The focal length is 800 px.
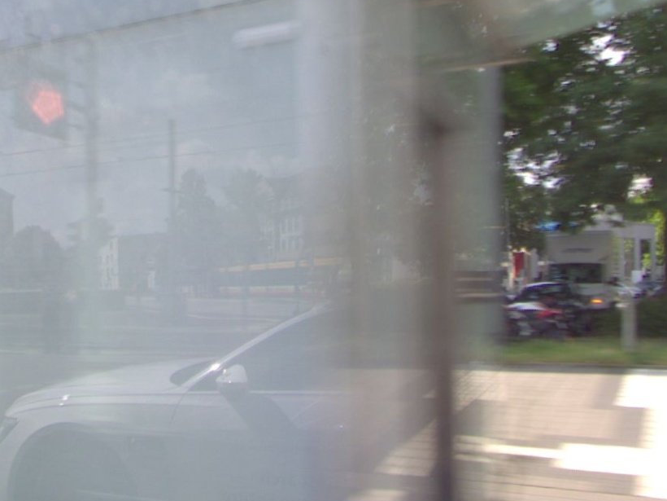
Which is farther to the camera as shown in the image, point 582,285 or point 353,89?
point 582,285

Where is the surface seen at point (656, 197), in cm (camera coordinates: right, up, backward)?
(505, 79, -1391)

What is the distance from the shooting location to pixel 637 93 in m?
14.2

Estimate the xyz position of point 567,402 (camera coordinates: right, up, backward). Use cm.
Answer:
(259, -166, -957)

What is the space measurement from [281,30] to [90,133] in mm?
655

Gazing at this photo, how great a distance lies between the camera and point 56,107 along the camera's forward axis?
2.38 meters

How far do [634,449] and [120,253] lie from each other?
6.11 m

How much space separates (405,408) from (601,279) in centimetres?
2039

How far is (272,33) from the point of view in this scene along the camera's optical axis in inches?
83.8

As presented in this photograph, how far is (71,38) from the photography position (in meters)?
2.35

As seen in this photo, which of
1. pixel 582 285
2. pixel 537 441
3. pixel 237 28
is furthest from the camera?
pixel 582 285

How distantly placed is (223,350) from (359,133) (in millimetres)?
670

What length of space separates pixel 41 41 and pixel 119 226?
61cm

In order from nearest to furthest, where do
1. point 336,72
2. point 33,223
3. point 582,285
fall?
point 336,72 < point 33,223 < point 582,285

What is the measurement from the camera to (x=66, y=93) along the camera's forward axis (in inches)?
92.6

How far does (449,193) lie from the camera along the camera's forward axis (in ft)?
12.9

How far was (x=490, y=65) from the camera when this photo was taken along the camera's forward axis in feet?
14.6

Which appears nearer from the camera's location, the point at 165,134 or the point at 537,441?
the point at 165,134

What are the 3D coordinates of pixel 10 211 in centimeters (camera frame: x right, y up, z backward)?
(-103, 12, -242)

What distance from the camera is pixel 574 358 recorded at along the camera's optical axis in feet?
41.6

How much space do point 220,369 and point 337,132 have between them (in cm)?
69

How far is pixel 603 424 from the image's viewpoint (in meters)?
8.37

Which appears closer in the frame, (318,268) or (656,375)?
(318,268)
